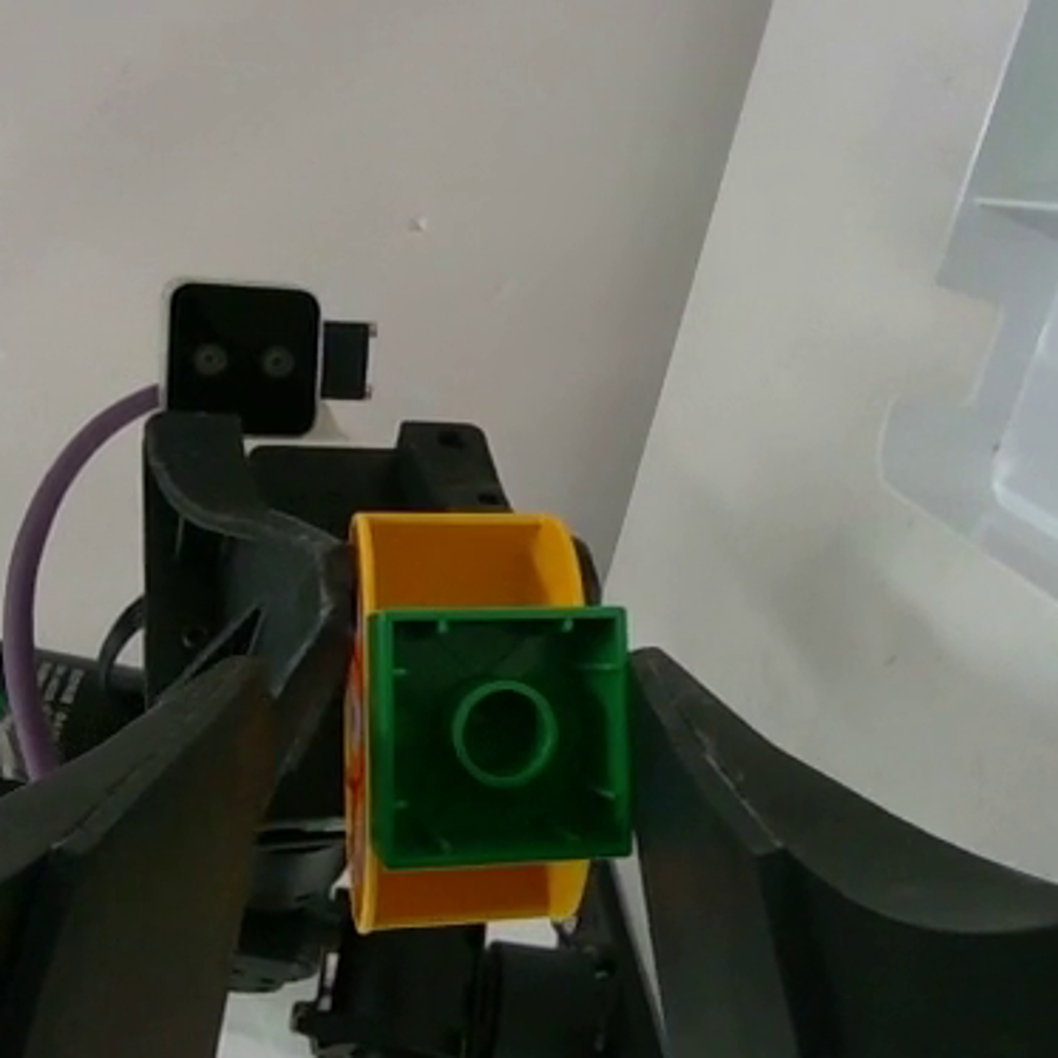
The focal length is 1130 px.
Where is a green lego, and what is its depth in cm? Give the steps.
Position in the image: (500, 704)
Opposite edges: (370, 741), (628, 734)
Size in pixels = sqrt((628 - 370)^2 + (741 - 734)^2) = 258 px
Physical size ≈ 3.0 cm
Distance from the camera = focal length * physical size / size in pixels = 1130 * 3.0 / 258 = 13.1 cm
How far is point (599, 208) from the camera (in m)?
0.715
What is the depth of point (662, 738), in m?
0.117
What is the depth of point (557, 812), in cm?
13.2
